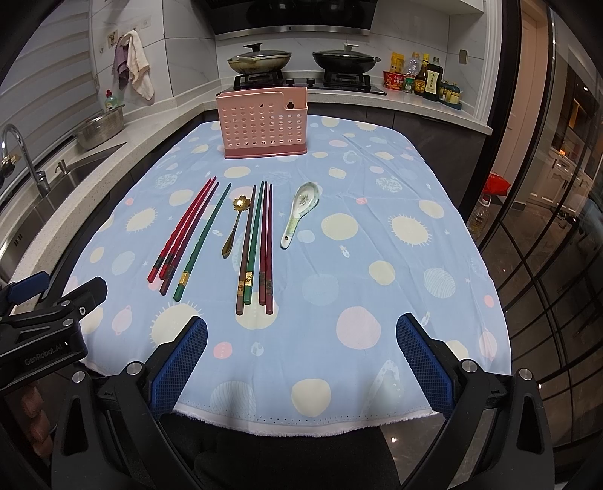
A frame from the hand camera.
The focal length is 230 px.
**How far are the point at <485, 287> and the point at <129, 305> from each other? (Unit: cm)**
approx 47.7 cm

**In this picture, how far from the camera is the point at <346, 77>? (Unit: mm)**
The camera is 902 mm from the point at <346, 77>.

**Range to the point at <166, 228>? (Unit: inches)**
Approximately 12.7 in.

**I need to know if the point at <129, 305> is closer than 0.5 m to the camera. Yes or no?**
Yes.

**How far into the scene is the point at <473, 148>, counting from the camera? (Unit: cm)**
The camera is 83.2 cm from the point at <473, 148>.

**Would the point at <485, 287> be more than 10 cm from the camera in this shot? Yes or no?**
Yes.

